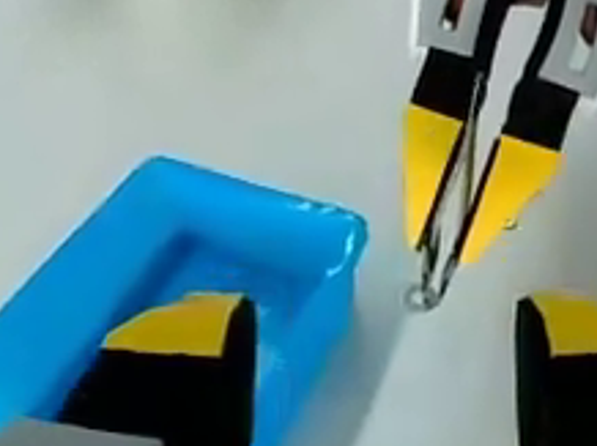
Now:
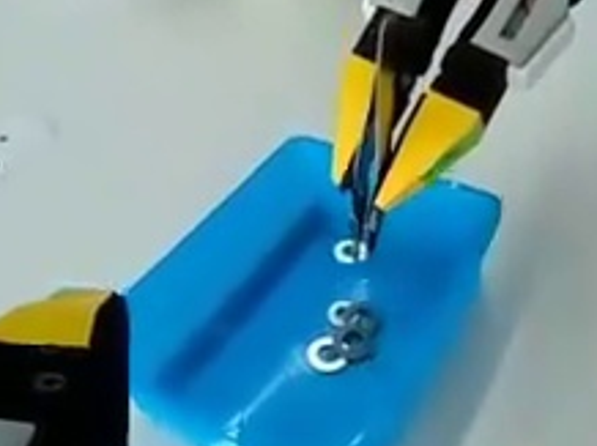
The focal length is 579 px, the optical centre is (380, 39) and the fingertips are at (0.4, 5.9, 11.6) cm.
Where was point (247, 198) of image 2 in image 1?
[103, 225]
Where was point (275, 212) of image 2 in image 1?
[138, 238]
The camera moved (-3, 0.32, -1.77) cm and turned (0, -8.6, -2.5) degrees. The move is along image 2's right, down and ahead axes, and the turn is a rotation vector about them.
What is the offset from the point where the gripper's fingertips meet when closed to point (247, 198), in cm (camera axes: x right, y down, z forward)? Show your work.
Same point in image 1: (103, 225)
Lens distortion: too large to triangulate
Depth ≈ 27.6 cm
Right of the camera ≈ -6.6 cm
Down from the camera ≈ 7.9 cm
From the fingertips = (right, down, depth) - fingertips = (-6.6, 7.9, 27.6) - (0.4, 5.9, 11.6) = (-7.0, 2.0, 16.0) cm
Between the fingers? no
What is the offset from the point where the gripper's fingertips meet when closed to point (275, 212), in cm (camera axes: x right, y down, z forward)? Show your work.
Same point in image 1: (138, 238)
Lens distortion: too large to triangulate
Depth ≈ 29.7 cm
Right of the camera ≈ -5.6 cm
Down from the camera ≈ 9.3 cm
From the fingertips = (right, down, depth) - fingertips = (-5.6, 9.3, 29.7) - (0.4, 5.9, 11.6) = (-6.0, 3.4, 18.1) cm
Between the fingers? no
